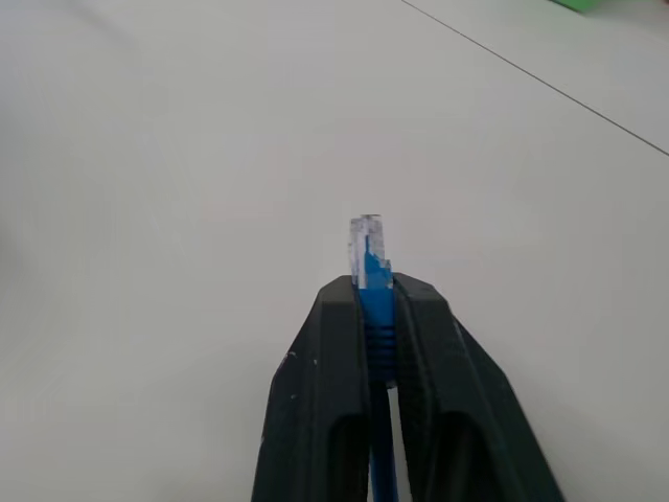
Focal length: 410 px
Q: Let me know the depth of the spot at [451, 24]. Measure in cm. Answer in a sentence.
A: The spot at [451, 24] appears at a camera distance of 24cm.
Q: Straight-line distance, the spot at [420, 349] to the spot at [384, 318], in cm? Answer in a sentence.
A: The spot at [420, 349] and the spot at [384, 318] are 2cm apart.
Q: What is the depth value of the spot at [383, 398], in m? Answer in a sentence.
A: The camera sees the spot at [383, 398] at a depth of 0.08m.
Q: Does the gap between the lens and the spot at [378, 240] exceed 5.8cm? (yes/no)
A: yes
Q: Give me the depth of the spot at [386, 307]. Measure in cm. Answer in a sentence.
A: In camera coordinates, the spot at [386, 307] has a depth of 8cm.
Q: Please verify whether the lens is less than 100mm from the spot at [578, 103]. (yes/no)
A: no
